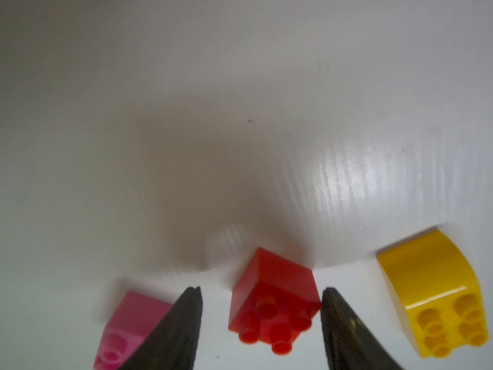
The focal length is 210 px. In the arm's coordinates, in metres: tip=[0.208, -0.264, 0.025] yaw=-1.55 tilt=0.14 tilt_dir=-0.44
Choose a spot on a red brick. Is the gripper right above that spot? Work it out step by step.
Red brick: at (274, 302)
Going straight down, the gripper lands at: (261, 298)
Error right in the image ≈ 0.004 m
Error up in the image ≈ 0.009 m
Image right, in the arm's axes = (cos(yaw), sin(yaw)) = (cos(-1.55), sin(-1.55)) = (0.021, -1.000)
Image up, in the arm's axes = (-sin(yaw), cos(yaw)) = (1.000, 0.021)
Move = error right × image right + error up × image up = 0.004 × (0.021, -1.000) + 0.009 × (1.000, 0.021) = (0.009, -0.004) m
New position = tip + move = (0.208, -0.264) + (0.009, -0.004) = (0.217, -0.268) m
Length of the move = √(0.009² + (-0.004)²) = 0.010 m
Lined up (within 0.02 m)? 0.010 < 0.02, so yes
